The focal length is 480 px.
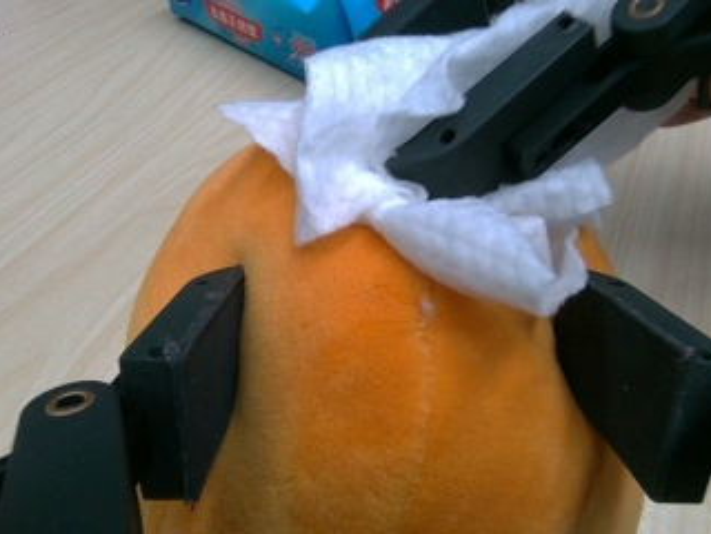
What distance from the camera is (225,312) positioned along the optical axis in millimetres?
78

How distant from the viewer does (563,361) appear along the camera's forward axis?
0.292 ft

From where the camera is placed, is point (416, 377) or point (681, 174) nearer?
point (416, 377)

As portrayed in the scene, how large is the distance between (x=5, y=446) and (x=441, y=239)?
0.168 m

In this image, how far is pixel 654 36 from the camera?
0.083 m

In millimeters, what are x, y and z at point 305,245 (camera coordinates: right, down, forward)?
(-10, -4, 94)

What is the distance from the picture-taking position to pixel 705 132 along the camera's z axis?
0.823 ft

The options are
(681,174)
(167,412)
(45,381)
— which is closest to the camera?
(167,412)

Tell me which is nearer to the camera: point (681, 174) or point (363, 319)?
point (363, 319)

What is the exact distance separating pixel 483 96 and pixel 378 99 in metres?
0.019

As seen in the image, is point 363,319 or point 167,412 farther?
point 363,319

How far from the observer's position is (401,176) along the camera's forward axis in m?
0.086

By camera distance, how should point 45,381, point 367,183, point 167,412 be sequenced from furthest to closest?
point 45,381, point 367,183, point 167,412

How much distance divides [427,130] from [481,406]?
0.048 meters

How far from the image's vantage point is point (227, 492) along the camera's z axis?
3.13 inches

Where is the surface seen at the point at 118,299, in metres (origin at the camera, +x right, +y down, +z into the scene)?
(-0.098, 0.013, 0.199)

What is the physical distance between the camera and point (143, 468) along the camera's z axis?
6.7 cm

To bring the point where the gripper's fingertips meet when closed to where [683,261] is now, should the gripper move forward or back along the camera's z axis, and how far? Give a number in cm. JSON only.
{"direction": "forward", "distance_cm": 8.4}

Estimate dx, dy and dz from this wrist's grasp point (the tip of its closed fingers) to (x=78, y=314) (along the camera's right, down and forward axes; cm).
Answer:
(-12.2, 1.2, 8.1)

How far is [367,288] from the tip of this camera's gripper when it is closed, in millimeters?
27

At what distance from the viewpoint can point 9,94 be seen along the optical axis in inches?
12.13

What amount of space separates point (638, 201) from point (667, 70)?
0.154 m

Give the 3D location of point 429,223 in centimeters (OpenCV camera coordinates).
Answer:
(1.3, -0.7, 8.2)

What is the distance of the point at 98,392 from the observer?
0.209ft

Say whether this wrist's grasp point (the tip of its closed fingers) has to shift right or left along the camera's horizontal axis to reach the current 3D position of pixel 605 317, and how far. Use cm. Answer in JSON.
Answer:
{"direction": "right", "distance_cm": 3.1}

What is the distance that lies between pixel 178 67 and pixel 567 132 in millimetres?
298

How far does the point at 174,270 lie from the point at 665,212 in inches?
8.42
